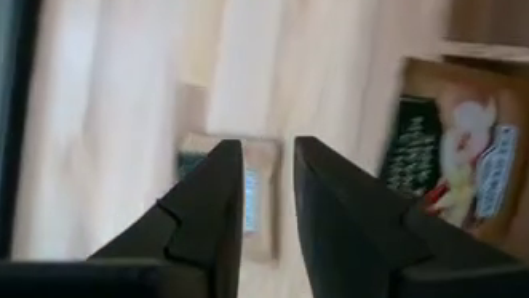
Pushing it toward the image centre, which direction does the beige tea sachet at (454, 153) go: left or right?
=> Left.
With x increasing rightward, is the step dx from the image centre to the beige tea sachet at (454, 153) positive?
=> Yes.
